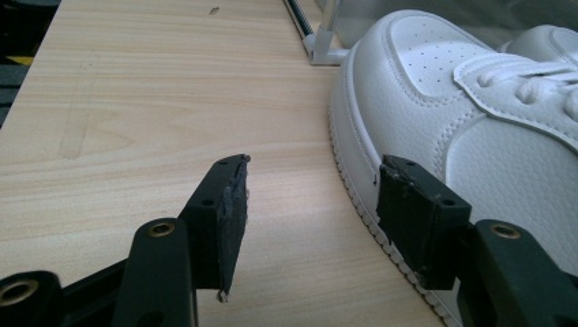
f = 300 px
Input: Who's closer to the camera, pixel 326,52 or the white leather sneaker at 465,115?
Output: the white leather sneaker at 465,115
Input: how far away is pixel 389,131 from the camera in this shot
Report lengths in centimeters. Roughly is fine. Spell it out.
Output: thirteen centimetres
Input: Please tell me the depth of pixel 206,104 as seen from the camera. Report lengths in centimeters. Roughly is fine. Spell it out.
Output: eighteen centimetres
Input: Please determine how far apart the white leather sneaker at 465,115 and pixel 206,104 are. Report lengths in centimeters. Roughly is fine. Spell it out.
Output: fourteen centimetres
Input: Pixel 127,179 closer than pixel 439,145?
Output: no
